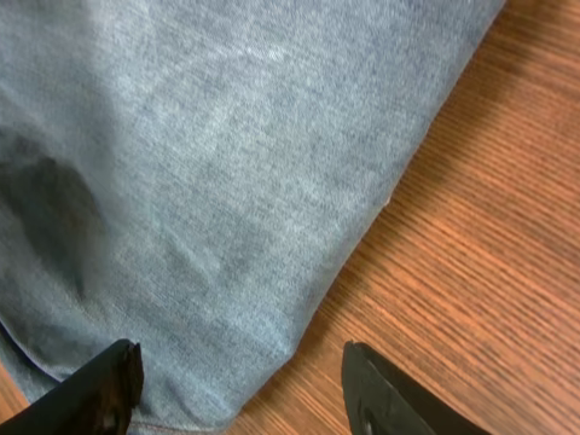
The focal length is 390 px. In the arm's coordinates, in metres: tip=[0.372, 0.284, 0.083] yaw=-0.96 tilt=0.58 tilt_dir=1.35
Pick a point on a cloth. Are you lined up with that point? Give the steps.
Cloth: at (161, 164)
Where the gripper would land: (317, 296)
Offset right in the image ≈ -0.083 m
Offset up in the image ≈ 0.061 m
Image right, in the arm's axes = (cos(yaw), sin(yaw)) = (cos(-0.96), sin(-0.96)) = (0.574, -0.819)
Image up, in the arm's axes = (-sin(yaw), cos(yaw)) = (0.819, 0.574)
Move = offset right * image right + offset up * image up = -0.083 * (0.574, -0.819) + 0.061 * (0.819, 0.574) = (0.002, 0.103) m
Target = tip + move = (0.372, 0.284) + (0.002, 0.103) = (0.374, 0.387) m
Length of the move = sqrt(0.002^2 + 0.103^2) = 0.103 m
Lined up (within 0.02 m)? 0.103 >= 0.02, so no
